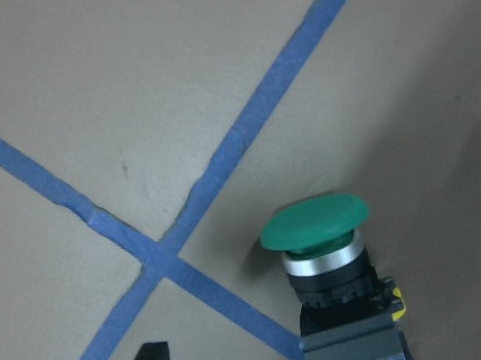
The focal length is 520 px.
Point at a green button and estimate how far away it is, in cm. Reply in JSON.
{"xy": [314, 227], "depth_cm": 16.8}
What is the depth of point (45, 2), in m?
0.20
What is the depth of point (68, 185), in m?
0.20
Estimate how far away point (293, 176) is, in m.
0.20
